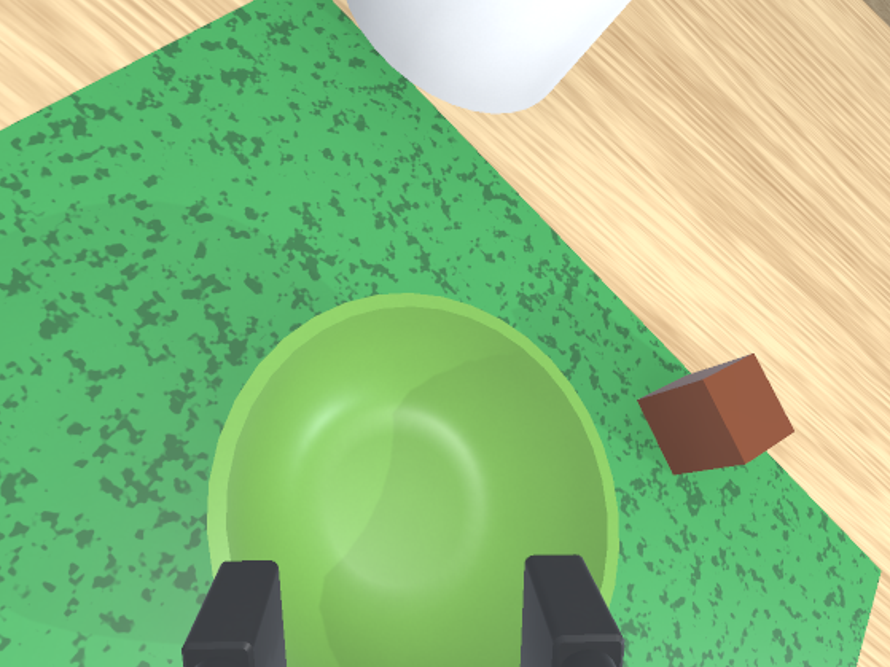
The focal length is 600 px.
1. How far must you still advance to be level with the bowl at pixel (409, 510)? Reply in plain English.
Around 1.9 inches forward.
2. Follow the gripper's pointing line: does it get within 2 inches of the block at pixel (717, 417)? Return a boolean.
false
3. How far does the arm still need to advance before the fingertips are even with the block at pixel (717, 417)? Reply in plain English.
Roughly 2.8 inches ahead of the tips.
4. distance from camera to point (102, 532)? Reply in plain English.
About 4.4 inches from the camera.
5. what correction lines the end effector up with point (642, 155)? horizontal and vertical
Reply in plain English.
Move 3.3 inches right and 2.7 inches up to align with point (642, 155).
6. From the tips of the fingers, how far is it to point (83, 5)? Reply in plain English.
The gap is 6.1 inches.
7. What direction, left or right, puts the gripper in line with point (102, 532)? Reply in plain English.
Left, judging by the image.
